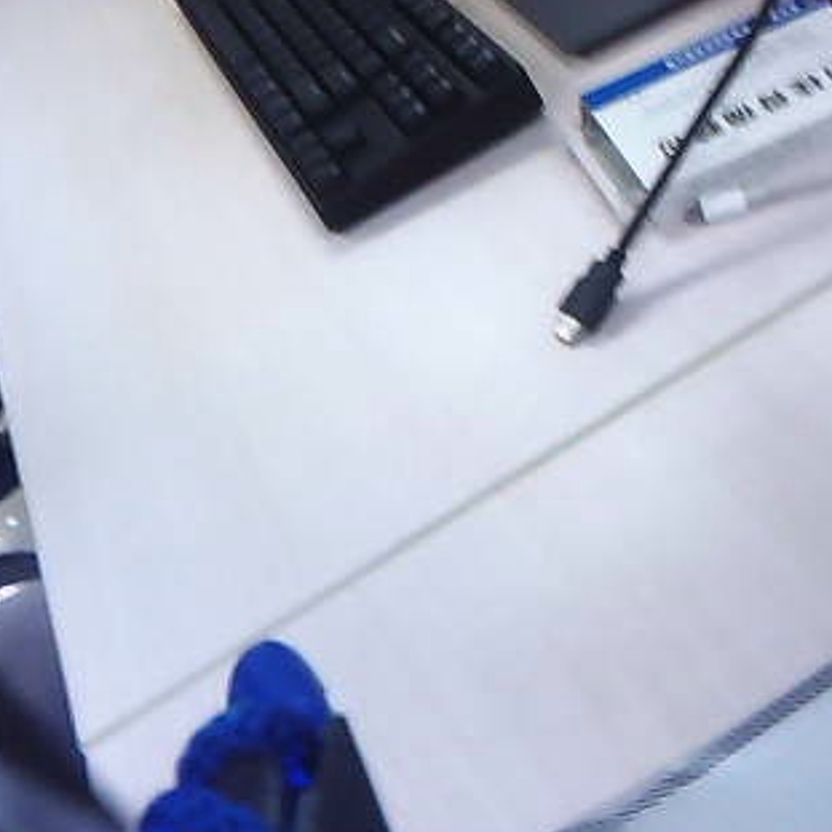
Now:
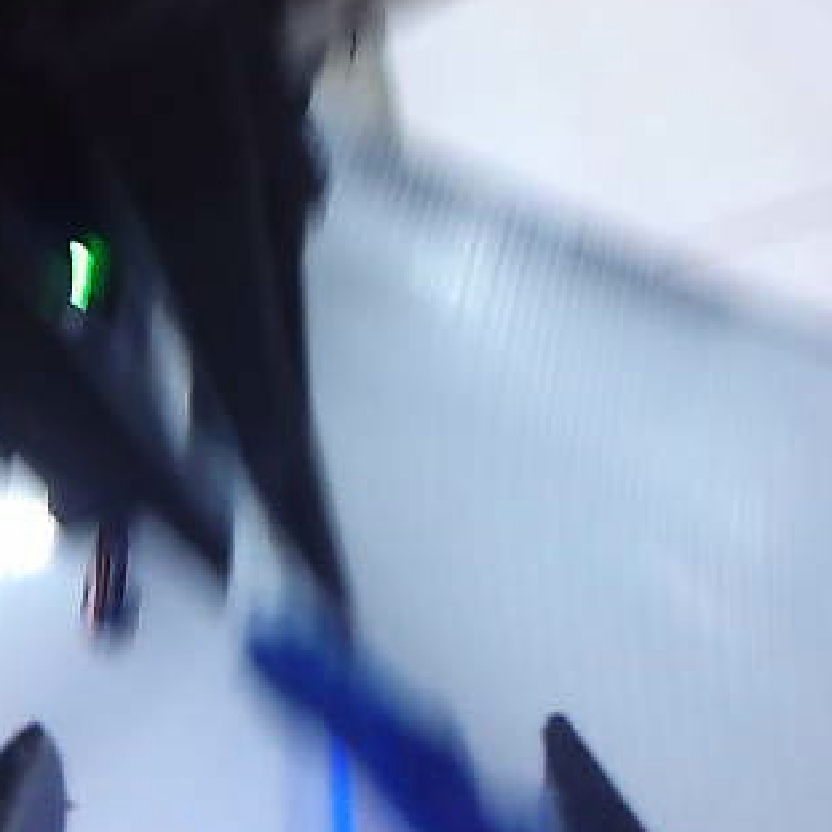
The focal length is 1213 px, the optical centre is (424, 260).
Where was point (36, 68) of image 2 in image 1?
moved
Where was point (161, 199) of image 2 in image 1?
moved
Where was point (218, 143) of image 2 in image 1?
moved
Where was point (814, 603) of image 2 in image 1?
out of view
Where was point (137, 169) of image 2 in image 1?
moved
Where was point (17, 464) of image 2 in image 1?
moved
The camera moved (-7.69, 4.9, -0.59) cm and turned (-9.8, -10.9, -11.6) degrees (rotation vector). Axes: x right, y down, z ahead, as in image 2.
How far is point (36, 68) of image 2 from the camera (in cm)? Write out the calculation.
Same point in image 1: it moved, so can't triangulate
Depth ≈ 15.0 cm
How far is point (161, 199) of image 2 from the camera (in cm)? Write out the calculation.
Same point in image 1: it moved, so can't triangulate
Depth ≈ 16.3 cm
